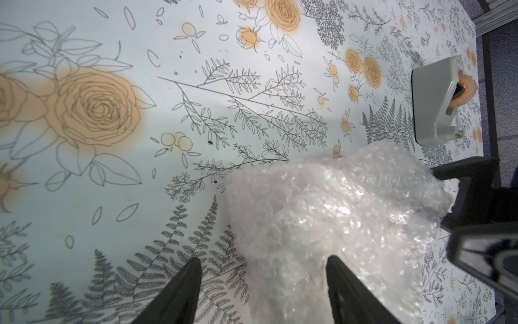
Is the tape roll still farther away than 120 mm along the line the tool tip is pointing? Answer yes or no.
Yes.

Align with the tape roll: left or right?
right

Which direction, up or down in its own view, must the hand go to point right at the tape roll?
up

